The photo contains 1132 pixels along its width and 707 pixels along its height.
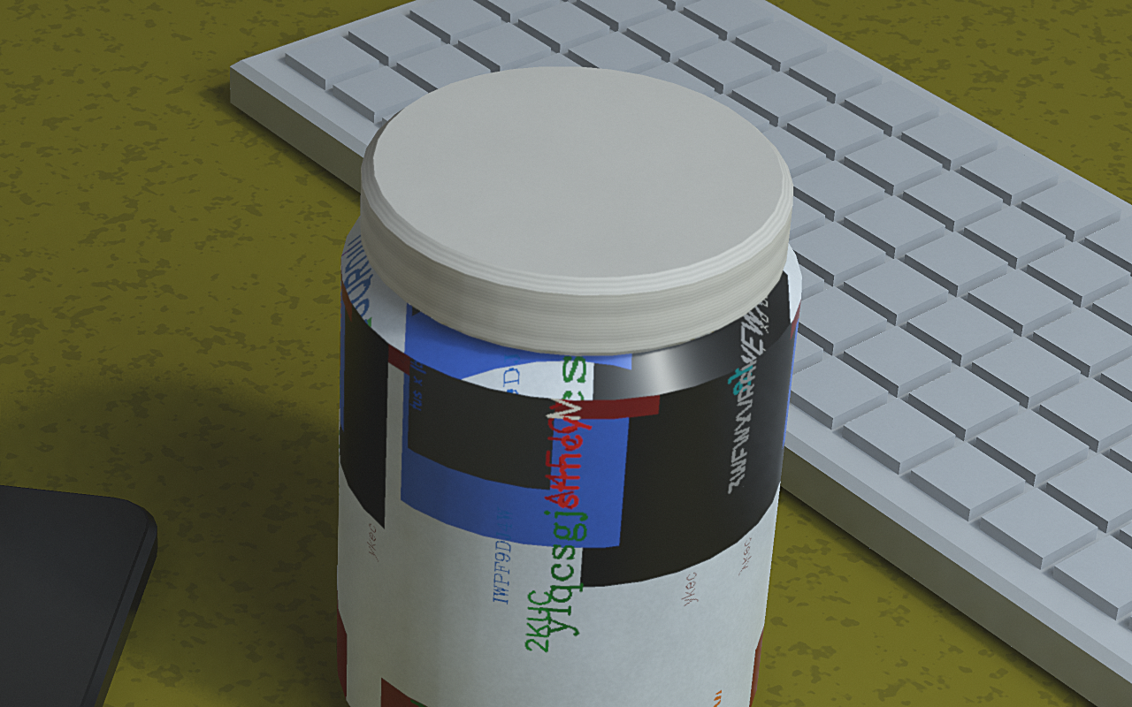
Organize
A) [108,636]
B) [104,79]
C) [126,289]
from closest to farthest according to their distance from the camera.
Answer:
[108,636]
[126,289]
[104,79]

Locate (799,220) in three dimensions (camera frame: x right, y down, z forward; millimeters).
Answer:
(52, -30, 678)

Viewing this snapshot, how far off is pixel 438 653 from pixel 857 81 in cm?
25.8

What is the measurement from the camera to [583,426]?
48.8 cm

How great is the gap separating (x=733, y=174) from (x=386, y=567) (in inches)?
3.54

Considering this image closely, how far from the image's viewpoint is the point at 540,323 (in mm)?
481

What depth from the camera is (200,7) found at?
0.782 metres

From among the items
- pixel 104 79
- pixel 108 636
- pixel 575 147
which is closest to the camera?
pixel 575 147

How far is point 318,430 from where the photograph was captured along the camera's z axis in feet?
2.074

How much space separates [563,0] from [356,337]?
27.5cm

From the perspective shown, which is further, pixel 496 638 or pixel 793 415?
pixel 793 415

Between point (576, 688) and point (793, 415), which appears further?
point (793, 415)

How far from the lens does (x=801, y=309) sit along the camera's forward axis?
648 mm

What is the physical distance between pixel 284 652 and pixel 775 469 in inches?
4.25

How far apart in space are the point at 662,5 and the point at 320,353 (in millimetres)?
156

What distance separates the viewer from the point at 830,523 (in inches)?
24.20

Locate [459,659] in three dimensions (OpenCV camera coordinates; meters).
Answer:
(-0.018, 0.052, 0.520)

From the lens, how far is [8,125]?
72.8 centimetres

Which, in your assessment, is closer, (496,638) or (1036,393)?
(496,638)

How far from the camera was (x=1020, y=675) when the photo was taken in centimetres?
57.8

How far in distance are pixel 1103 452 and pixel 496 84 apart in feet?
0.538

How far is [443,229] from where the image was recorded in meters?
0.488

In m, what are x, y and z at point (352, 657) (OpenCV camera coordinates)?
(-0.038, 0.054, 0.545)
